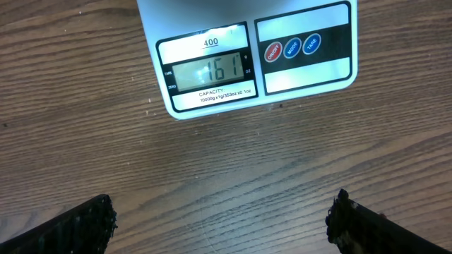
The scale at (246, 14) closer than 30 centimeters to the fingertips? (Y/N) Y.
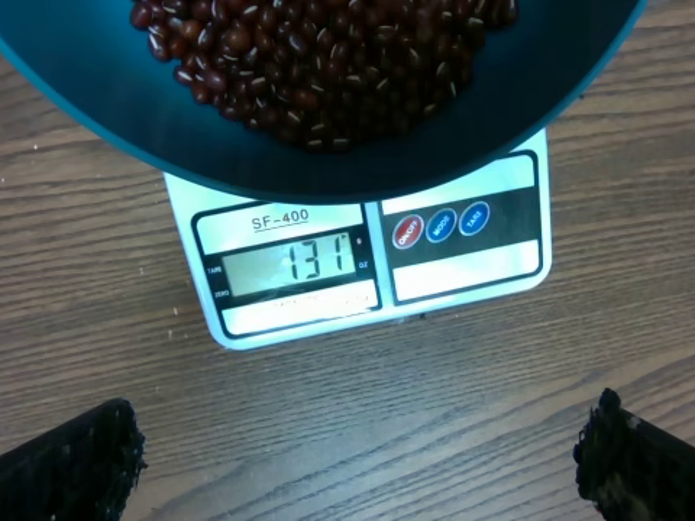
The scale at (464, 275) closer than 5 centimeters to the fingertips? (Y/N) N.
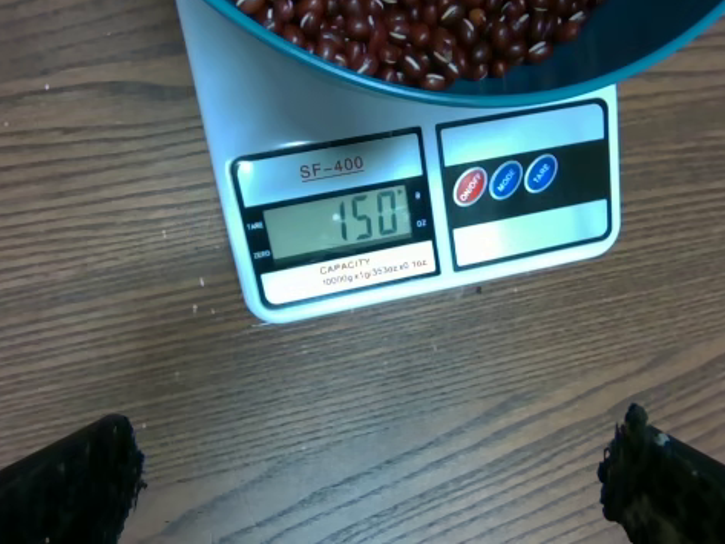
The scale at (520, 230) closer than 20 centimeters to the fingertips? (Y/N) Y.
